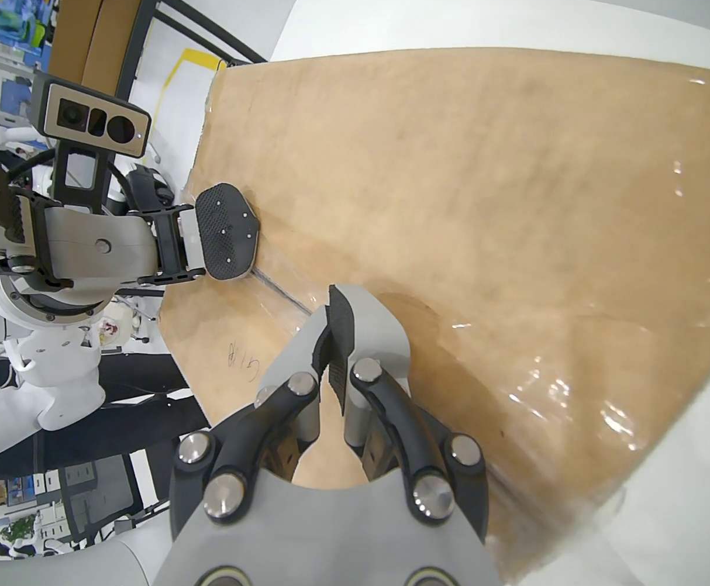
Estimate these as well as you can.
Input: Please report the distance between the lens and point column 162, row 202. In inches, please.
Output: Close to 65.8 inches.
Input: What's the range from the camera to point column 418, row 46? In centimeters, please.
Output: Depth: 29.1 centimeters.
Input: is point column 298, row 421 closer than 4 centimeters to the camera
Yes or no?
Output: no
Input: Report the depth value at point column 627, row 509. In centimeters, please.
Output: Roughly 17.9 centimeters.
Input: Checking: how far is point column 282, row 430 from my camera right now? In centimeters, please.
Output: It's 7.3 centimeters away.
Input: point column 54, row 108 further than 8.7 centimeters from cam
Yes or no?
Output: yes
